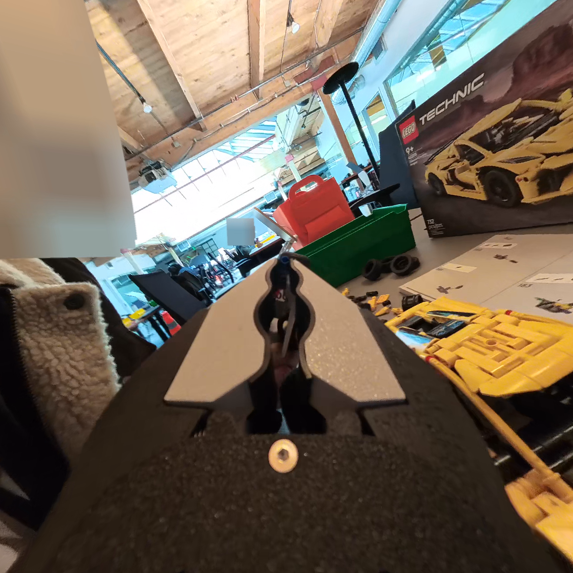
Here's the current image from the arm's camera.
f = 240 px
Guess how far the surface at (58,394) is from the lens. Answer: 181 millimeters
Along the viewing direction, how far away is the surface at (137,132)? Answer: 4128 millimeters
Could you check which is nearer to the camera, the surface at (137,418) or the surface at (500,204)? Answer: the surface at (137,418)
how far away is the surface at (265,79) from the camera in this shot Answer: 4562 millimeters
Give the 3D distance separating the surface at (165,377) and the surface at (58,394). Answer: 182 millimeters
Give the depth of the surface at (165,377) relative to the camera. Answer: 70 millimeters
need distance the surface at (137,418) to the surface at (473,426) Answer: 81 millimeters
